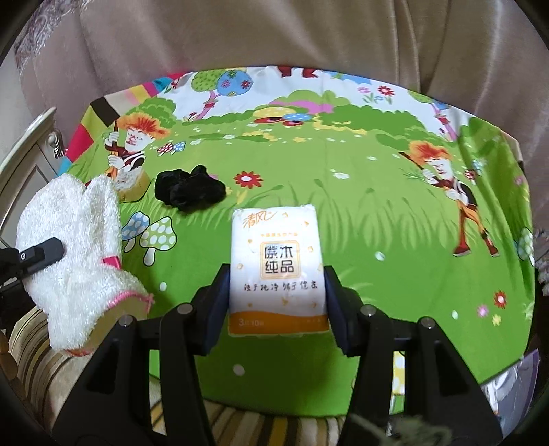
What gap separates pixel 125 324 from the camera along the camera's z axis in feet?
0.20

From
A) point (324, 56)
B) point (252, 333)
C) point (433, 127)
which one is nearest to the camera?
point (252, 333)

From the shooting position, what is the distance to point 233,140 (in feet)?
1.13

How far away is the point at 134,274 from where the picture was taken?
19.5 centimetres

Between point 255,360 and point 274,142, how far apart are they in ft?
1.00

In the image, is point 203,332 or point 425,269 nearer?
point 203,332

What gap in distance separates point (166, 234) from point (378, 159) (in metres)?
0.32

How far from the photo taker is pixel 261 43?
0.38 metres

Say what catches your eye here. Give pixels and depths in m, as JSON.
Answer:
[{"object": "tissue pack", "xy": [276, 264], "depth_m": 0.105}]

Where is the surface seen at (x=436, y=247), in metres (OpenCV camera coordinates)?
(0.192, 0.039, 0.201)

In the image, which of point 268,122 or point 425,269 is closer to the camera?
point 425,269

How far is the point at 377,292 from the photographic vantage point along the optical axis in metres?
0.18

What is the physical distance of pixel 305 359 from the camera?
0.482ft

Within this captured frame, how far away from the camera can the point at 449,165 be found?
0.30 m

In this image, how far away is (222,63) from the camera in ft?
1.47

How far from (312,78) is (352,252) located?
444 millimetres

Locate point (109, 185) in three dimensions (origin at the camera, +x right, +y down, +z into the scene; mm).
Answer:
(-150, -26, 144)

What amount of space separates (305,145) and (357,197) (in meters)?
0.13
